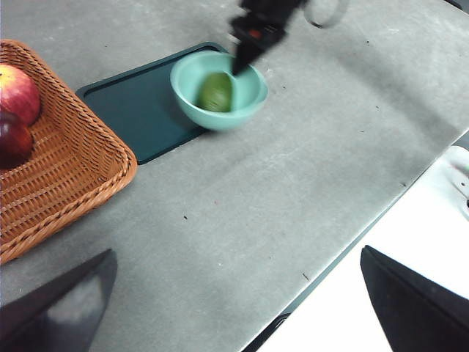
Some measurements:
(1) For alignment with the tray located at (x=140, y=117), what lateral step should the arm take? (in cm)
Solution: 14.7 centimetres left
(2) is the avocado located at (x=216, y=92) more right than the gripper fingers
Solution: no
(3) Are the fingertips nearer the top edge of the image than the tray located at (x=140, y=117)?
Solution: no
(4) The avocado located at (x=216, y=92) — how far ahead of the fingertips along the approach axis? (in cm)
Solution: roughly 38.5 centimetres
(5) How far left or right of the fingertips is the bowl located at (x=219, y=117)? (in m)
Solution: 0.029 metres left
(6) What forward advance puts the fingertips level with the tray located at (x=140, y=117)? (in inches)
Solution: roughly 15.0 inches
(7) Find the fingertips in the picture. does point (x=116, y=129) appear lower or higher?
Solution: higher
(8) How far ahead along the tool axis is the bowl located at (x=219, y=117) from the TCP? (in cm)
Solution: roughly 34.5 centimetres
